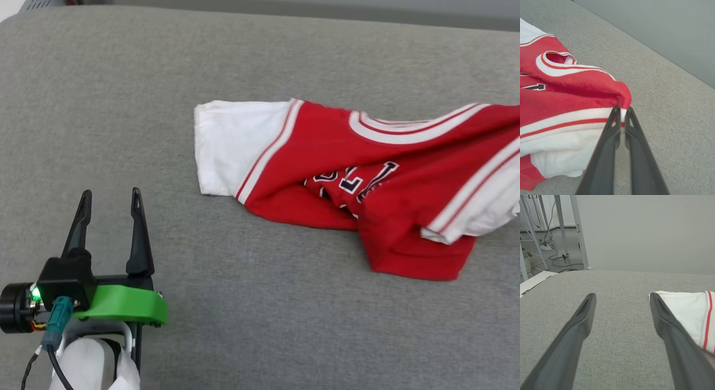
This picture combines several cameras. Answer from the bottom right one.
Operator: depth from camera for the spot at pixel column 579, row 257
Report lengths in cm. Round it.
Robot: About 154 cm.
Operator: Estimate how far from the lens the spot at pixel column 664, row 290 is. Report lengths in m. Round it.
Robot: 0.31 m, roughly.
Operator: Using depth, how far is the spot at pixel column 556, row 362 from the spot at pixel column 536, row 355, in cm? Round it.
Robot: I get 18 cm.
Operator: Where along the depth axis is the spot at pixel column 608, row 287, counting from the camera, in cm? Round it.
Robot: Close to 34 cm.
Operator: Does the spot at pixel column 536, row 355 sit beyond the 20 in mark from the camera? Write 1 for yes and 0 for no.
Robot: 0
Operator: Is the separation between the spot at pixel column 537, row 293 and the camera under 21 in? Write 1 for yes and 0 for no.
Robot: 1
